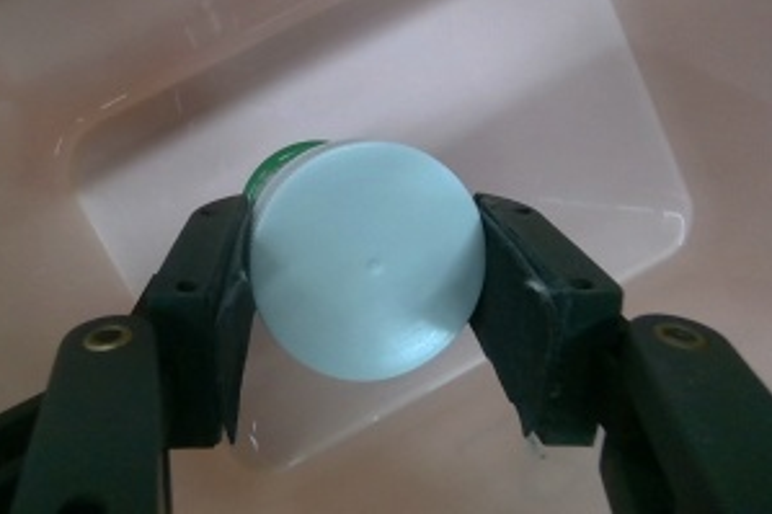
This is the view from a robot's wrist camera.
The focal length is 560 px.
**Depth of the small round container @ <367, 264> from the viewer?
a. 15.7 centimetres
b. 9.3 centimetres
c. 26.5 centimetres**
b

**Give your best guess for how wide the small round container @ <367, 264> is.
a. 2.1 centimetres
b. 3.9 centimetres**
b

